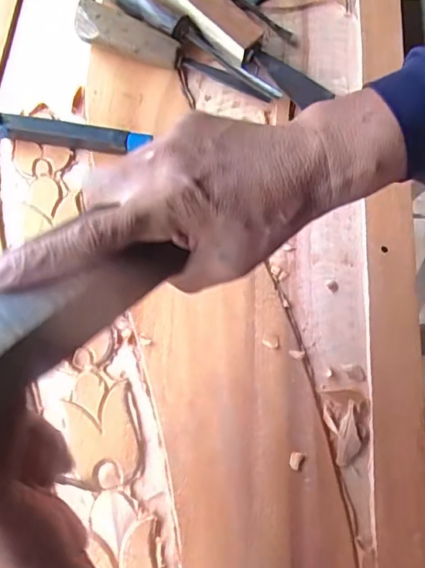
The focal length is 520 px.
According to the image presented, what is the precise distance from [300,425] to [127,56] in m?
0.38

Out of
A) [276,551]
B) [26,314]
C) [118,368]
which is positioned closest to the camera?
[26,314]

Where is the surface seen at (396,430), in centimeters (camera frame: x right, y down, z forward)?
(15.0, 11.8, 42.2)

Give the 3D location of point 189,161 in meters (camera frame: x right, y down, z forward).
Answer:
(-0.012, -0.065, 0.270)

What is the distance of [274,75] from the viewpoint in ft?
1.61

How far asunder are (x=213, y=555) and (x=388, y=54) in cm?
47.7

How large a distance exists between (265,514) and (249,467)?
35 millimetres

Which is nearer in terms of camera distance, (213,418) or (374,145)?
(374,145)

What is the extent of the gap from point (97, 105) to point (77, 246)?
0.948 feet

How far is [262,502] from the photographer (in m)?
0.41

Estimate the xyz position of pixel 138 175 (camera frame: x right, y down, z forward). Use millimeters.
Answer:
(-40, -59, 280)

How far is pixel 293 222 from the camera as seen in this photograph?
0.916 feet

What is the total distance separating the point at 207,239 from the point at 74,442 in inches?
9.05

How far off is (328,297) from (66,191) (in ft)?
0.84

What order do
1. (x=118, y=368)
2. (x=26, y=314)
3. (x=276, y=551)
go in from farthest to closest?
1. (x=118, y=368)
2. (x=276, y=551)
3. (x=26, y=314)

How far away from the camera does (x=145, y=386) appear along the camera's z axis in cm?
43.3

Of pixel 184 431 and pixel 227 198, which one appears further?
pixel 184 431

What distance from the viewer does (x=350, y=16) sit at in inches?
20.09

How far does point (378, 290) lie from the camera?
0.44 meters

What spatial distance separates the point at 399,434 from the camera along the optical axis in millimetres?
421

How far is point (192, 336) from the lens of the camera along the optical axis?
17.25 inches

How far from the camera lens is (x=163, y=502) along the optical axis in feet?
1.35

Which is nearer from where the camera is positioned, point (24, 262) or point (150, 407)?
point (24, 262)
